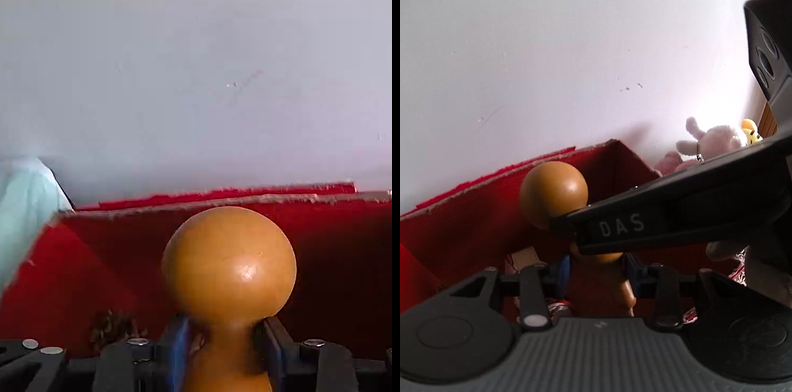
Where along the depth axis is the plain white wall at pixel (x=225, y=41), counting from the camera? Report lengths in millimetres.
The plain white wall at pixel (x=225, y=41) sits about 282 millimeters away.
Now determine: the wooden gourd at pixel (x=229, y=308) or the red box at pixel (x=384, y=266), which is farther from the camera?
The red box is the farther one.
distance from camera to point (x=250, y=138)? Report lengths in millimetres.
About 337 millimeters.
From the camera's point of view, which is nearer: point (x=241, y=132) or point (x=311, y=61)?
Point (x=311, y=61) is nearer the lens.
